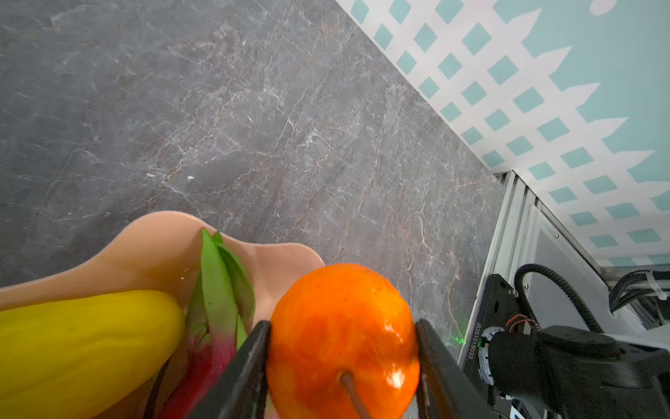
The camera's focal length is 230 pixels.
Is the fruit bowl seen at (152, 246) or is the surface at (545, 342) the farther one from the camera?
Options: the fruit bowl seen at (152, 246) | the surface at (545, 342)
the surface at (545, 342)
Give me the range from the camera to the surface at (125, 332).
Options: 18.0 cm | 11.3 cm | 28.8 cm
11.3 cm
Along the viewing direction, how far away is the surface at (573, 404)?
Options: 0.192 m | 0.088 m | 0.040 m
0.192 m
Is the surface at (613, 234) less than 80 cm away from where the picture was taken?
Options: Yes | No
Yes
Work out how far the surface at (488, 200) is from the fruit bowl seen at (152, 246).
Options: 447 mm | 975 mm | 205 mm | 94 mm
447 mm
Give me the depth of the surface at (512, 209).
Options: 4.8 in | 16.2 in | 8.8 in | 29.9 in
16.2 in
